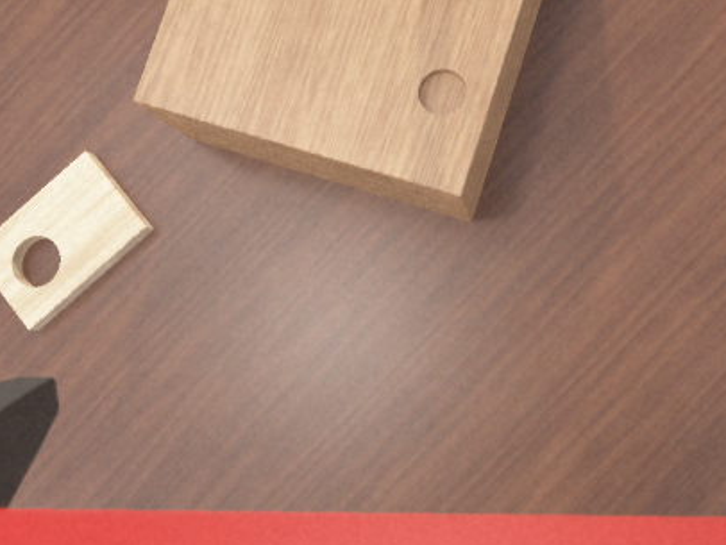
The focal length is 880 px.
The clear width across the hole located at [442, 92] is 0.02 metres.
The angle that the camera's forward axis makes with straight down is 12 deg.
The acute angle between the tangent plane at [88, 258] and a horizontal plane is 0 deg.
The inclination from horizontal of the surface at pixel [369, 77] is 0 deg.
